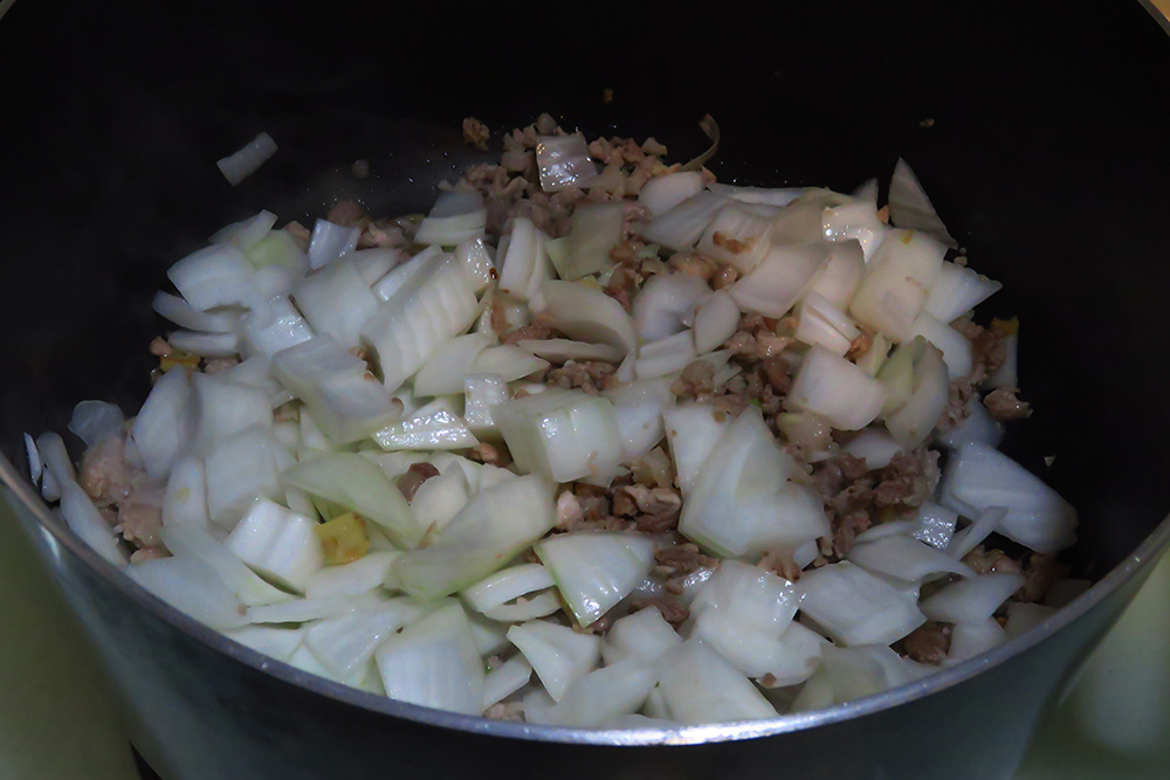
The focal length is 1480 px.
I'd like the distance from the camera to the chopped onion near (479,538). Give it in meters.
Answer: The chopped onion near (479,538) appears at a camera distance of 0.300 m.
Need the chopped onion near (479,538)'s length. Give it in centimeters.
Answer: The longest side of the chopped onion near (479,538) is approximately 3.6 cm.
